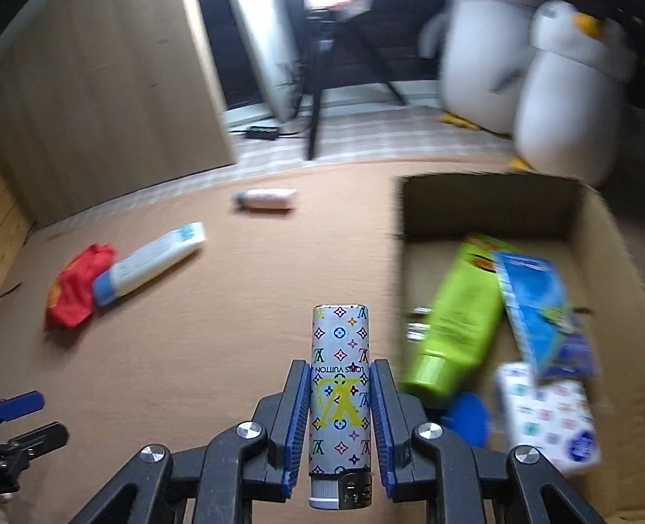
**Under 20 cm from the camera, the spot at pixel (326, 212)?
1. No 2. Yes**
1

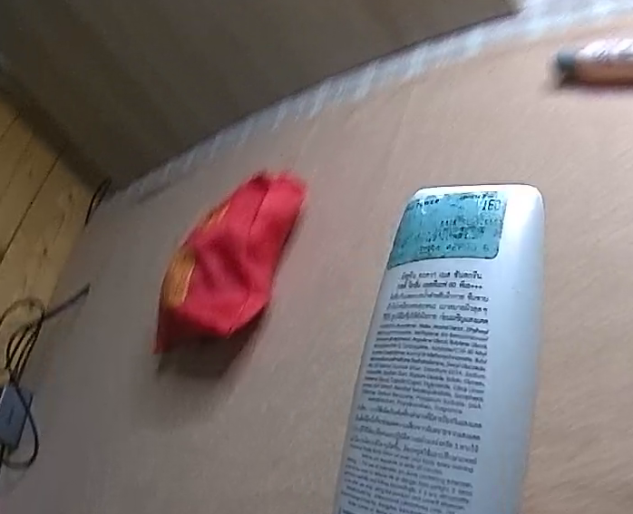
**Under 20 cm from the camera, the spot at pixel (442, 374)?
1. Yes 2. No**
1

